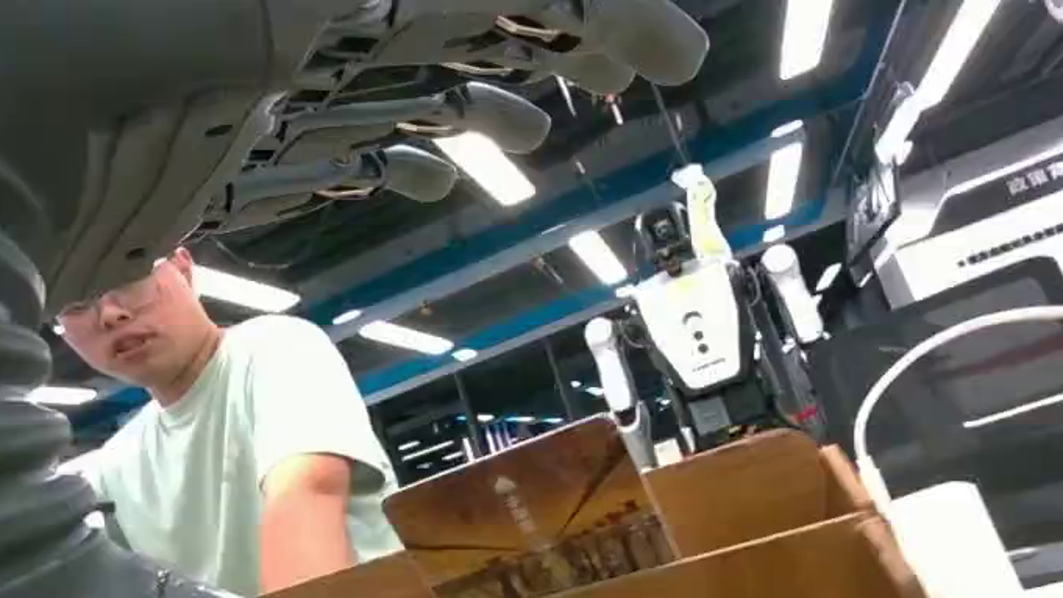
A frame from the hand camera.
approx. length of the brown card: 5.1 cm
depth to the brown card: 13.8 cm
